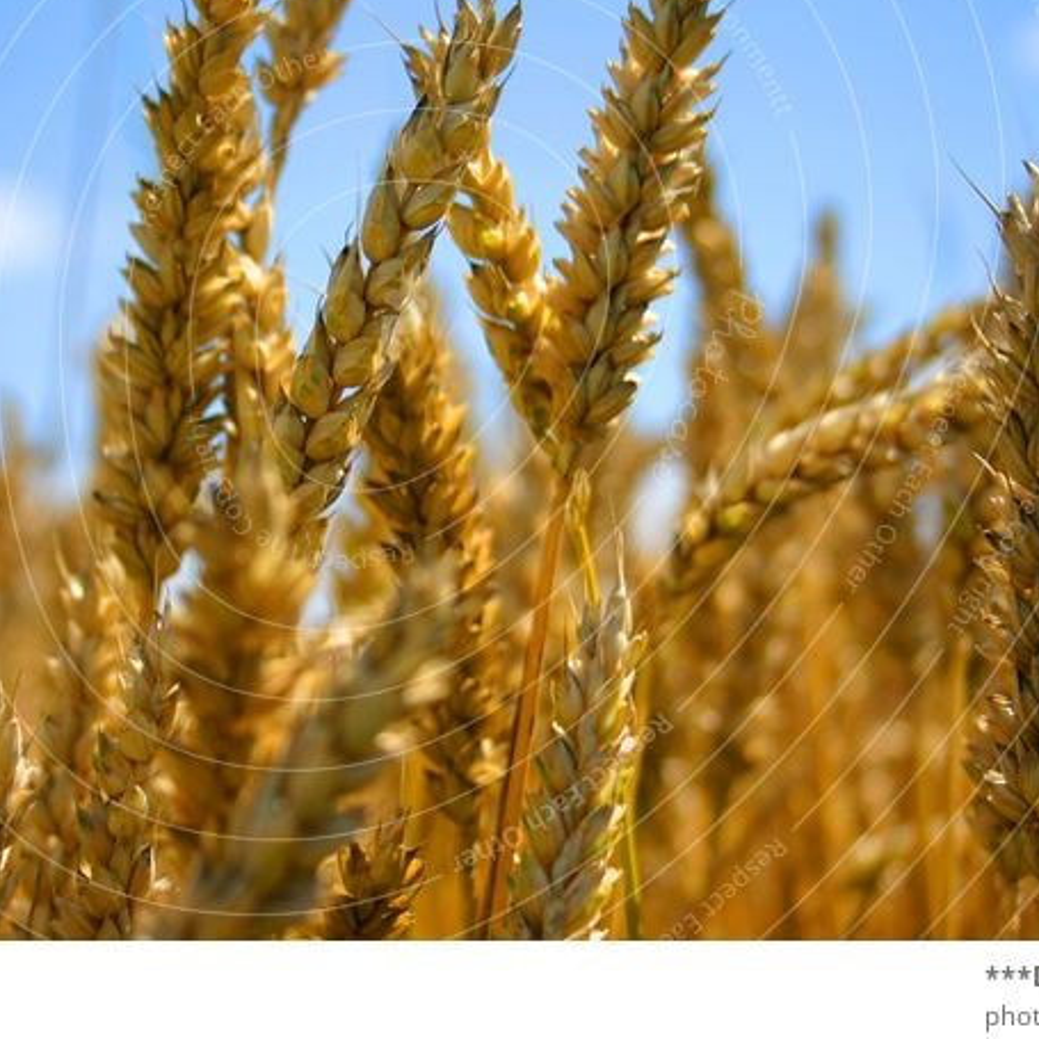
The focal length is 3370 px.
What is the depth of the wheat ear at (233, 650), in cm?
33.7
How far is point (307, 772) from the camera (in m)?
0.332
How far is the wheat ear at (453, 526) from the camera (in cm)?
43.1
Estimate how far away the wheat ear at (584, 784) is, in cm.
39.4
